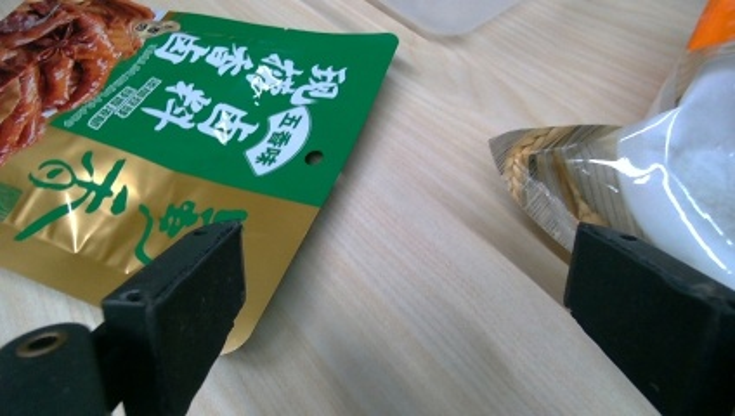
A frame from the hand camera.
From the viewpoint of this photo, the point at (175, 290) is 61 millimetres away.
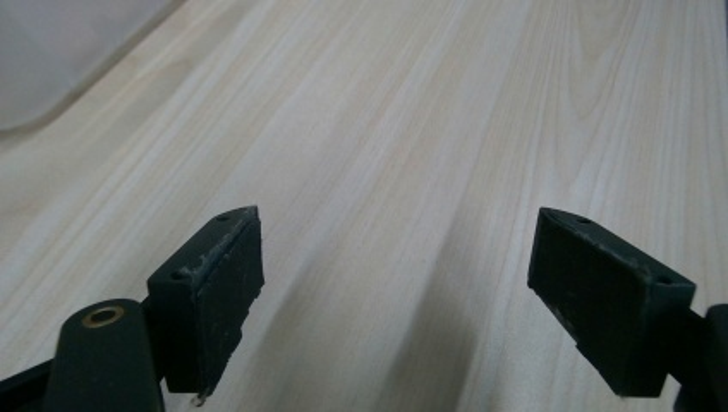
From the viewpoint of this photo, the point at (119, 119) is 144 millimetres away.
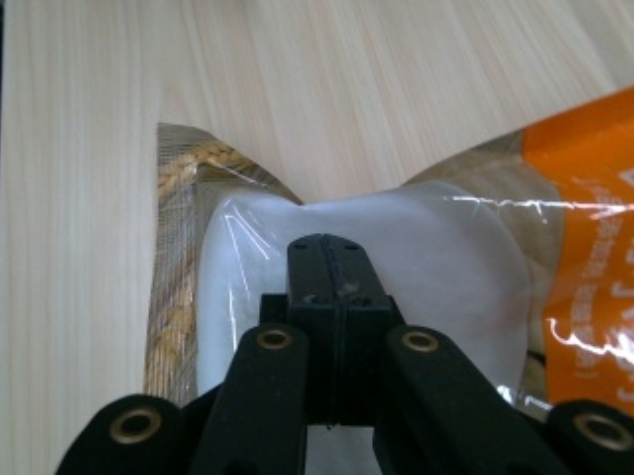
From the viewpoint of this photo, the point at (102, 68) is 166 millimetres away.
